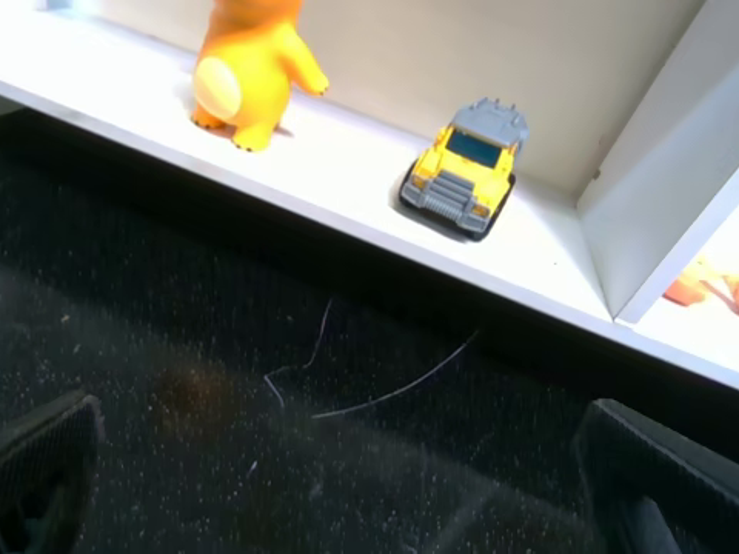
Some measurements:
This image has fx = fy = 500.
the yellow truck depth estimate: 12 inches
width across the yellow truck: 2 inches
